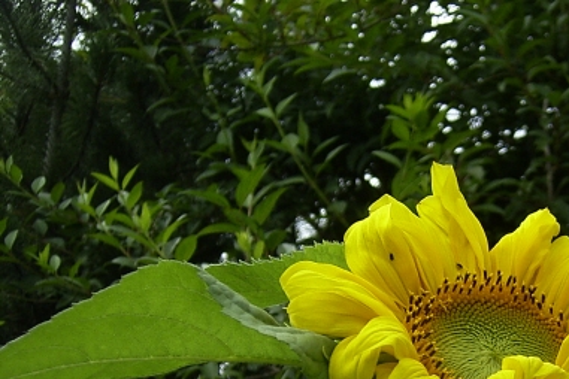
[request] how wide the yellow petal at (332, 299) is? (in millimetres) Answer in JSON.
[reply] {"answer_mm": 26}
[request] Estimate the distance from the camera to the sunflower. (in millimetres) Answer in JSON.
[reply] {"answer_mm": 594}
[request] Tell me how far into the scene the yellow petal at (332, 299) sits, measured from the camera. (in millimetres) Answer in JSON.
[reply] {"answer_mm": 555}
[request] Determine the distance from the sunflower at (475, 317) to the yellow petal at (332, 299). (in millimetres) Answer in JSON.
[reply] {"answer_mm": 66}
